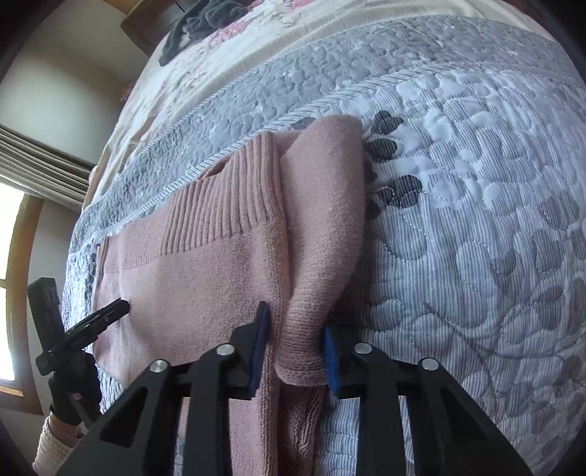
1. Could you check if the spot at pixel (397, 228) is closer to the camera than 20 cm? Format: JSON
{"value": true}
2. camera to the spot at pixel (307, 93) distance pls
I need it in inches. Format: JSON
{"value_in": 7.2}
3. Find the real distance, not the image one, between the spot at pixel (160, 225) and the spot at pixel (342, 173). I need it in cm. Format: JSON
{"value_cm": 20.3}
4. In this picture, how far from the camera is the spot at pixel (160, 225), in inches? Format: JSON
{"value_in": 8.6}
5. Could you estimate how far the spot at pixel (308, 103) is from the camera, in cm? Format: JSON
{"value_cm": 18.0}
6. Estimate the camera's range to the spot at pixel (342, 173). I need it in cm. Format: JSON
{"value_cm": 11.2}
